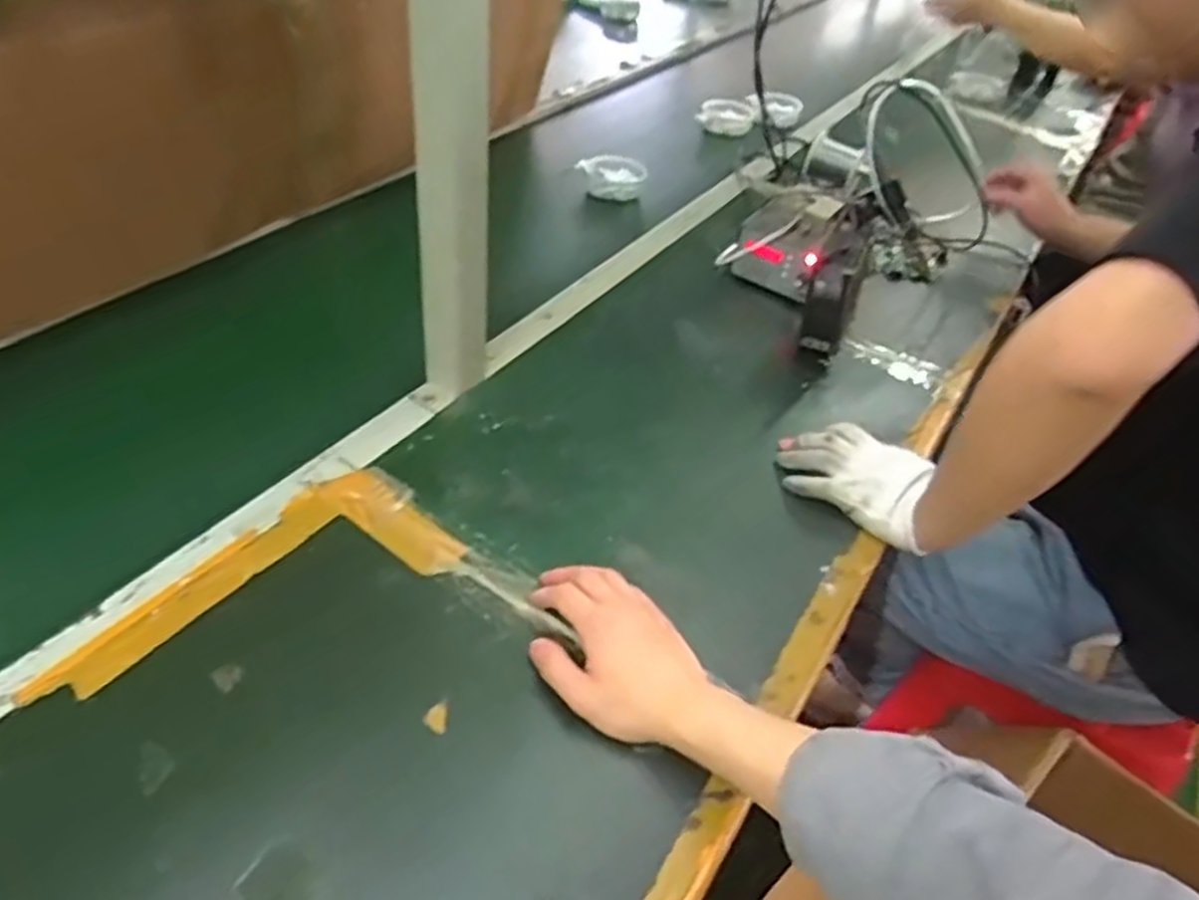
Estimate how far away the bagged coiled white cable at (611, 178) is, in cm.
113.3
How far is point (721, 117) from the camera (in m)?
1.35
